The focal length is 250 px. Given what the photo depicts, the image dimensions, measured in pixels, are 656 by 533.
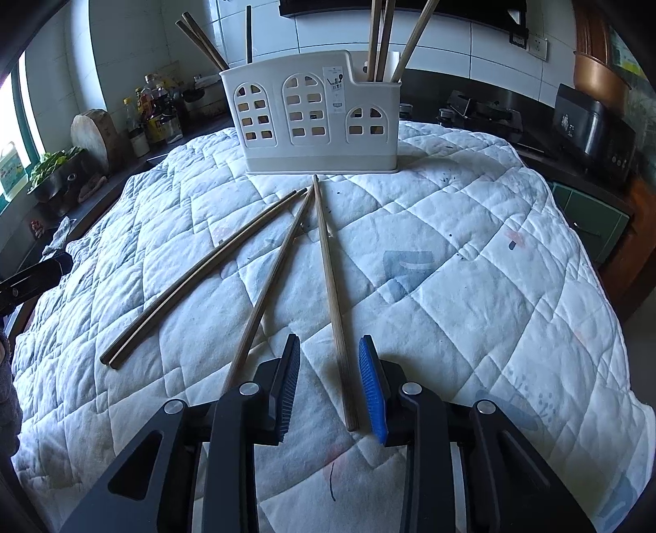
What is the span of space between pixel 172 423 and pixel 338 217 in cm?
19.6

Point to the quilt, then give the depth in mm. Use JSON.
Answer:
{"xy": [471, 254], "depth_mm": 174}

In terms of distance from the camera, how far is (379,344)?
0.138 m

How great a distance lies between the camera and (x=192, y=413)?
6.5 centimetres

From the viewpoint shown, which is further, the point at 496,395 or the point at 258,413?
the point at 496,395

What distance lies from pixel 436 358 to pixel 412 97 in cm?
95.1

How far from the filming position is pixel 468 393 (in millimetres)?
111

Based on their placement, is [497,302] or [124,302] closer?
[497,302]

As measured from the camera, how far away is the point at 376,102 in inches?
8.02

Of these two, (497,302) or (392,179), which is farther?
(392,179)

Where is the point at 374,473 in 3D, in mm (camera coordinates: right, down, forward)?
(23, 92, 93)

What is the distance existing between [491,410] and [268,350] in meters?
0.119

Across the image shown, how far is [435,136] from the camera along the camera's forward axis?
1.132ft

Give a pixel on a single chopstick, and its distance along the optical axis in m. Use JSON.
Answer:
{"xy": [332, 295], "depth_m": 0.158}

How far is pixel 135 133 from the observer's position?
58.7cm

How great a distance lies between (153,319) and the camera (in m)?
0.155

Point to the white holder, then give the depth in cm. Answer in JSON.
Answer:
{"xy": [311, 119], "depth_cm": 22.6}

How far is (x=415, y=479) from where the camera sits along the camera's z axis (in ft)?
0.143

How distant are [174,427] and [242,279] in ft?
0.439

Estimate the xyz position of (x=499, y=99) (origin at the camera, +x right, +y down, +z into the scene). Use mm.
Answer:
(666, -690, 609)
